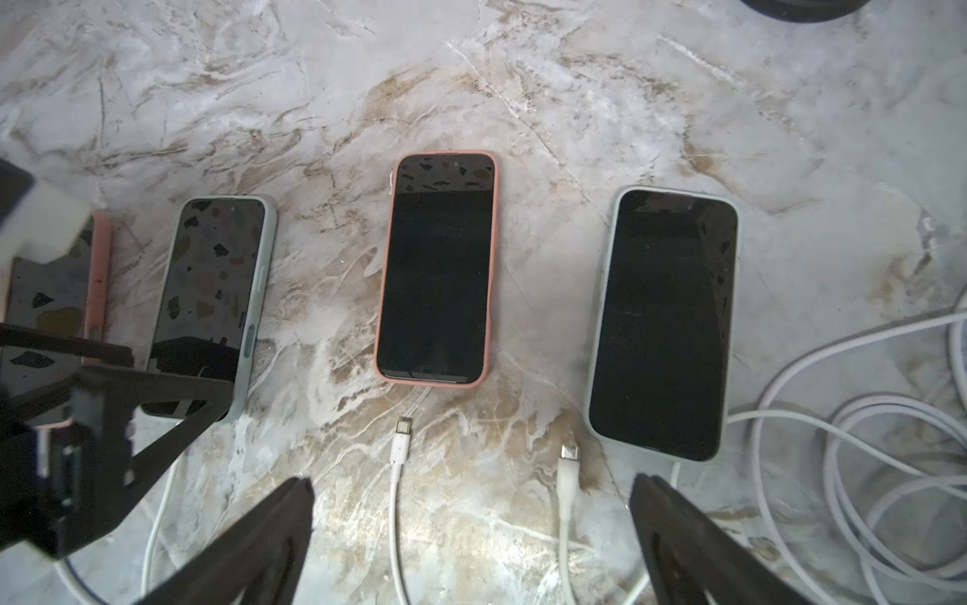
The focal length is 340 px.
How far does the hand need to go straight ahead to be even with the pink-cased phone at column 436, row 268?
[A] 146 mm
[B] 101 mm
A
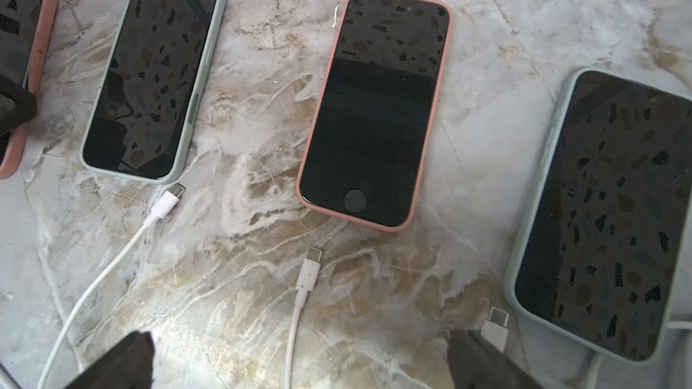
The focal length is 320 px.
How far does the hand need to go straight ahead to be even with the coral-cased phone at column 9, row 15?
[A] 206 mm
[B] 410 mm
A
